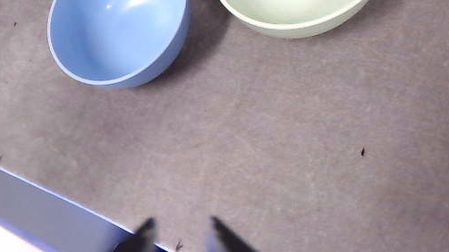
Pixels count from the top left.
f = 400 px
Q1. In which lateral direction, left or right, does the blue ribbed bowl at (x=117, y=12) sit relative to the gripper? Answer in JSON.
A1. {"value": "left"}

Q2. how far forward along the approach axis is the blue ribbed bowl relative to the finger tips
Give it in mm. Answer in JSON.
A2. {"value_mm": 316}

